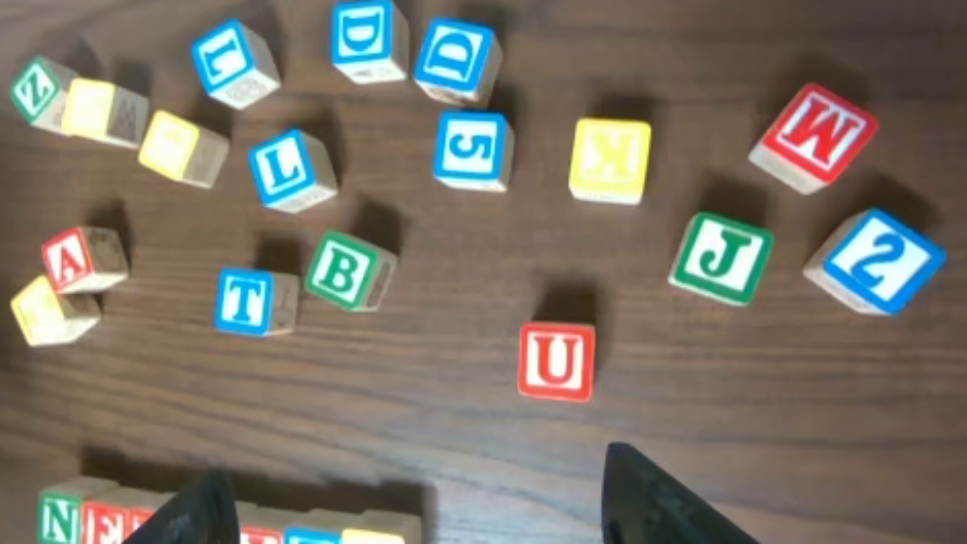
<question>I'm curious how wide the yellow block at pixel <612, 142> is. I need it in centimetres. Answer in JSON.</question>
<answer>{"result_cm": 2.9}</answer>
